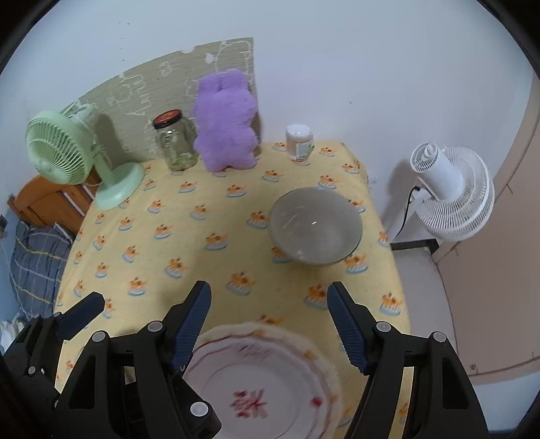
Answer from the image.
The distance between the lens and the spot at column 171, row 132 is 37.6 centimeters.
The camera is separated from the spot at column 361, row 207 by 36.6 centimeters.
In the real scene, the spot at column 431, row 162 and the spot at column 142, row 210 are separated by 66.8 centimeters, point to point.
The photo places the spot at column 409, row 291 at a depth of 93.5 centimeters.
Seen from the camera, the spot at column 154, row 180 lies at a depth of 45.1 centimeters.
Measured from the camera, the spot at column 142, row 210 is 39.9 centimeters away.
From the lens, the spot at column 326, row 283 is about 29.1 centimeters away.
